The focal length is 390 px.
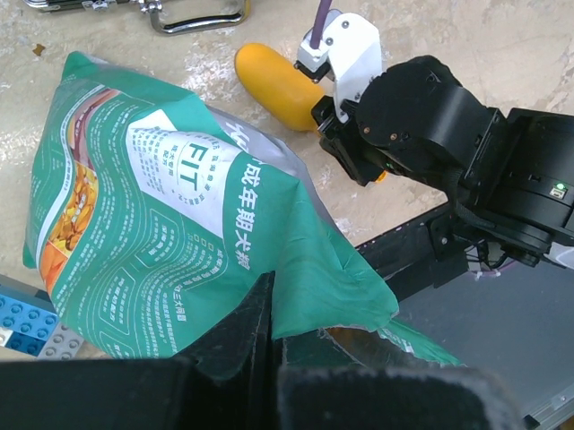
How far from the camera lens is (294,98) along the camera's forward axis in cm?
41.1

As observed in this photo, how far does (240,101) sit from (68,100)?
19.7cm

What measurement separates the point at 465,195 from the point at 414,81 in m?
0.084

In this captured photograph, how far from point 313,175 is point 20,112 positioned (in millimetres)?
319

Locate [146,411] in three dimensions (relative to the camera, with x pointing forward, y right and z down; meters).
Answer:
(0.031, -0.011, 0.016)

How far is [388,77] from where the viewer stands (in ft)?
0.791

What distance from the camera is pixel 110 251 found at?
222 mm

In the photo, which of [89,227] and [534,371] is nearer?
[89,227]

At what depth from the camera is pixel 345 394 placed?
0.103ft

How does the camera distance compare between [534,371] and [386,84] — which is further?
[534,371]

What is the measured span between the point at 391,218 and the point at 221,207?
0.421m

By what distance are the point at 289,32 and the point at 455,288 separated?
1.491 feet

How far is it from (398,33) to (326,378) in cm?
53.1

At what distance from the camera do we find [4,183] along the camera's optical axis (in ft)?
1.285

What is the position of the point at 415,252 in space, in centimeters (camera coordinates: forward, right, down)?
(56.5, 19.1, 5.5)

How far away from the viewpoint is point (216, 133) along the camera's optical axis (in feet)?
0.678

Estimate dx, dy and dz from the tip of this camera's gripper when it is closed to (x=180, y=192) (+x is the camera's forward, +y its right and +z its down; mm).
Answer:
(31, -45, -36)

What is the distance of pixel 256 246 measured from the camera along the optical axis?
0.157 metres

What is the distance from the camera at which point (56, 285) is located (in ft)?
0.811

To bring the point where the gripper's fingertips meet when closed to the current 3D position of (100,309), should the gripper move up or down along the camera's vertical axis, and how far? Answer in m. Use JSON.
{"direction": "down", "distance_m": 0.026}

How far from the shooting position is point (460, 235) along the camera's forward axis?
0.572 metres

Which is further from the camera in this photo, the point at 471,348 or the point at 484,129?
the point at 471,348

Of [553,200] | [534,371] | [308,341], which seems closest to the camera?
[308,341]

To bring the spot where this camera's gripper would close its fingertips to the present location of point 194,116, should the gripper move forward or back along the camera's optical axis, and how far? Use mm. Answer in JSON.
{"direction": "forward", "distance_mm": 58}

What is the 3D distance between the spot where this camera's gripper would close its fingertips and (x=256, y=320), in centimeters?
5.2

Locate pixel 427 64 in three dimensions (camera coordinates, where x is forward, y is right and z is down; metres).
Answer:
(0.225, 0.083, -0.089)

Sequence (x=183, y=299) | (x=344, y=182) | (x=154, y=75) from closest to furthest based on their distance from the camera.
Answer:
(x=183, y=299)
(x=154, y=75)
(x=344, y=182)
